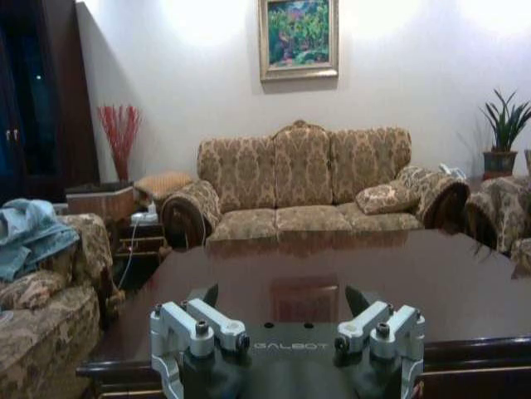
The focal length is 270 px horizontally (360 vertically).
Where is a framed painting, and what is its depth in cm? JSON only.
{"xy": [299, 41], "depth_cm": 271.3}
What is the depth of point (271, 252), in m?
1.481
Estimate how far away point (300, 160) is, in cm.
257.1
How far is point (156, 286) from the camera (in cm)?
117.1
